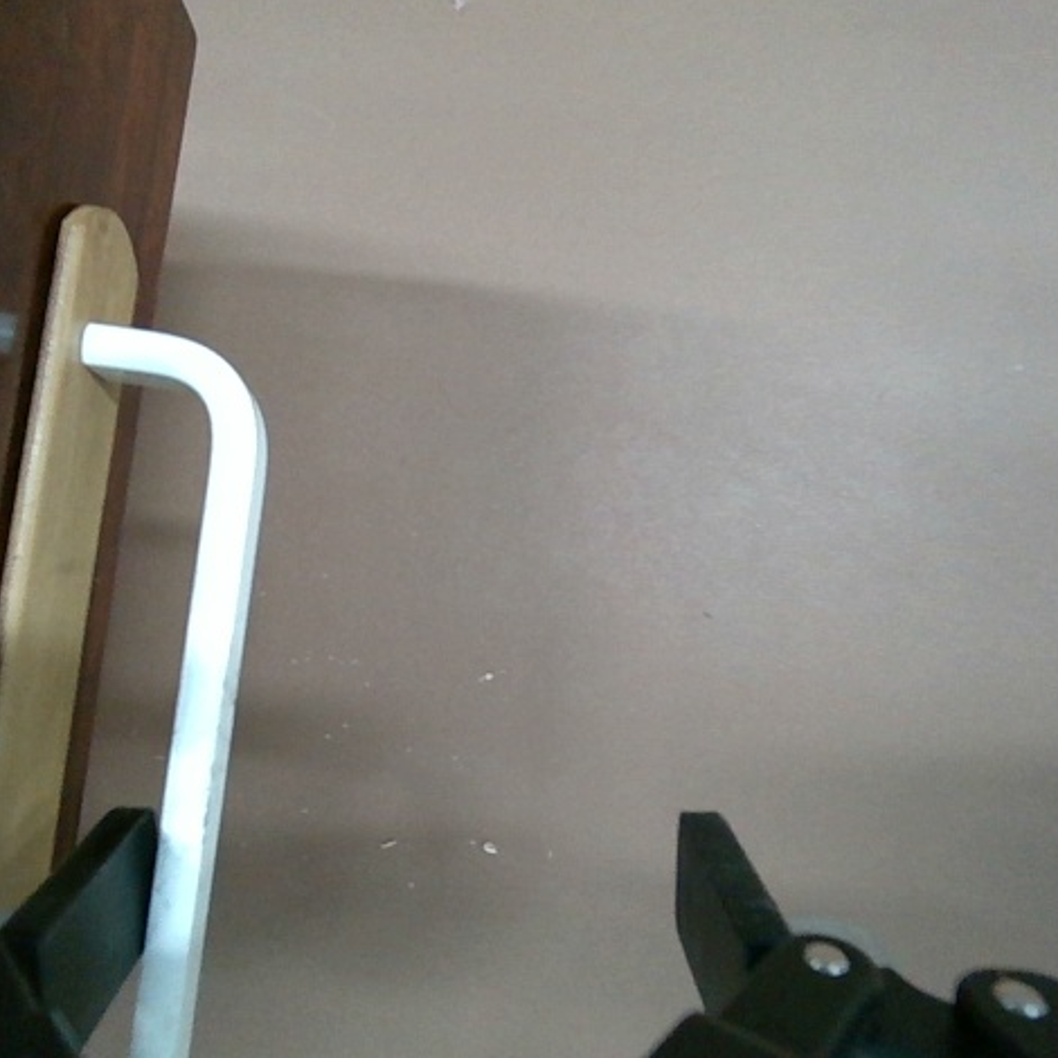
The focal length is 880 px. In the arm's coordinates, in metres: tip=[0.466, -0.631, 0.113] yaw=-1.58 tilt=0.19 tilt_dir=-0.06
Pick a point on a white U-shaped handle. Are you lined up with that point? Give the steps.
White U-shaped handle: at (124, 354)
Where the gripper would land: (442, 757)
Error right in the picture ≈ -0.045 m
Error up in the picture ≈ 0.089 m
Picture right, in the arm's axes = (cos(yaw), sin(yaw)) = (cos(-1.58), sin(-1.58)) = (-0.009, -1.000)
Picture up, in the arm's axes = (-sin(yaw), cos(yaw)) = (1.000, -0.009)
Move = error right × picture right + error up × picture up = -0.045 × (-0.009, -1.000) + 0.089 × (1.000, -0.009) = (0.089, 0.044) m
New position = tip + move = (0.466, -0.631) + (0.089, 0.044) = (0.555, -0.587) m
Distance to move = √(0.089² + 0.044²) = 0.099 m
Lined up (within 0.02 m)? 0.099 ≥ 0.02, so no
